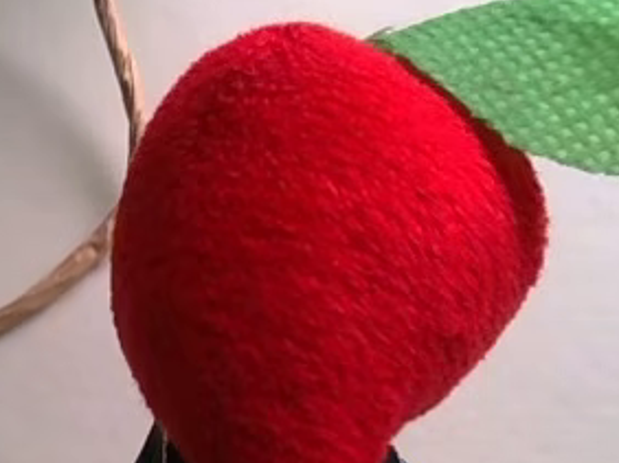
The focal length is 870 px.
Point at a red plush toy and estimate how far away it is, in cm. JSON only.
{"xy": [332, 218], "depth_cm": 6.9}
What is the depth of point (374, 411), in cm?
6.9
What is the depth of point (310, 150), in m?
0.070
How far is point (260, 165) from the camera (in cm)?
7.0
